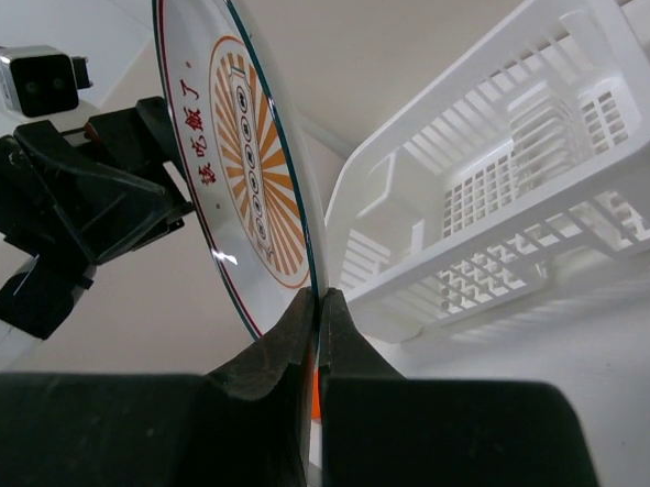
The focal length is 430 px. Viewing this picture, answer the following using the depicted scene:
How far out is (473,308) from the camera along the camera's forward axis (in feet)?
1.591

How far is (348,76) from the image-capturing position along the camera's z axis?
90.4 cm

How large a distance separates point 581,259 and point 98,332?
32.38 inches

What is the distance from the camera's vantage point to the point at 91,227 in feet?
0.939

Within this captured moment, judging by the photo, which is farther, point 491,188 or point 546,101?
point 491,188

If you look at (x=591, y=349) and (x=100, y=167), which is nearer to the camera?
(x=100, y=167)

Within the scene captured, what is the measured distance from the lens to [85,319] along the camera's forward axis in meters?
0.831

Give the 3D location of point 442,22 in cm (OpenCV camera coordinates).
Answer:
(19.3, -36.3, 69.6)

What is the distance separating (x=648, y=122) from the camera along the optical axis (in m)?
0.259

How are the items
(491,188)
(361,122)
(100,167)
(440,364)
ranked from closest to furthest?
1. (100,167)
2. (440,364)
3. (491,188)
4. (361,122)

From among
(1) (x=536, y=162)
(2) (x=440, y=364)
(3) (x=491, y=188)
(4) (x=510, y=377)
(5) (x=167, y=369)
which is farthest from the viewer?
(5) (x=167, y=369)

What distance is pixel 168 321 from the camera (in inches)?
35.45

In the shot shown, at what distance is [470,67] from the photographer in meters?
0.539

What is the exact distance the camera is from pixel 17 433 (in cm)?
3.2

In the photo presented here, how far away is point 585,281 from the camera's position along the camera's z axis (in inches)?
15.94

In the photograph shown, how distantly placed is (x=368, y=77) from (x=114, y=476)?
931 millimetres

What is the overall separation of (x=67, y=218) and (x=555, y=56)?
53.4 cm

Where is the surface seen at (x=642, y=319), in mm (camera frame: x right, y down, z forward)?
(263, 63, 345)

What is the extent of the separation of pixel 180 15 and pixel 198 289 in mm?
806

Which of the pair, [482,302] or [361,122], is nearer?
[482,302]

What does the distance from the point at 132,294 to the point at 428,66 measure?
0.726 m

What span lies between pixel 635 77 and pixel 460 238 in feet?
0.543

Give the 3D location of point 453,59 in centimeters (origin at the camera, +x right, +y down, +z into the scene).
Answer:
(22.9, -32.7, 75.5)
